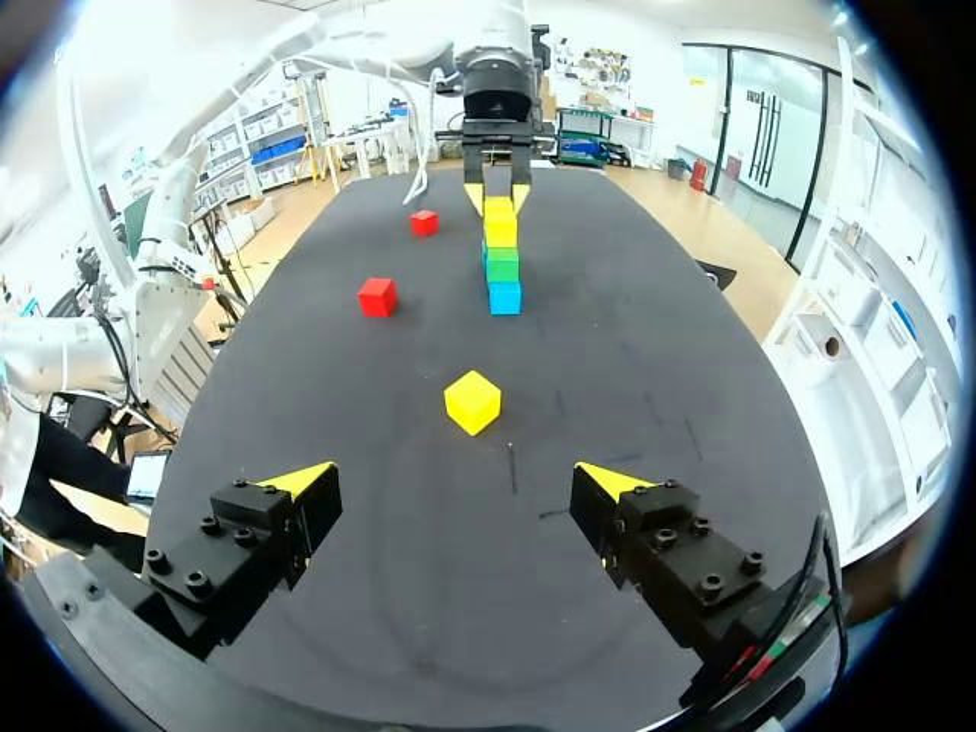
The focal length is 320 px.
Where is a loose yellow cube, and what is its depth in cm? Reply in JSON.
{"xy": [475, 400], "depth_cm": 22.4}
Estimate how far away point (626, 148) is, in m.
3.222
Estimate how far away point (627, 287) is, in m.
0.353
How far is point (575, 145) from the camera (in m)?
3.103
